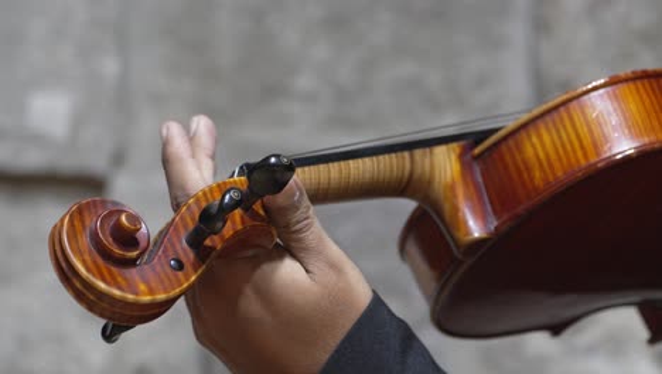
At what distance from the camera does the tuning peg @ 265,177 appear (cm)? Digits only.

81.4

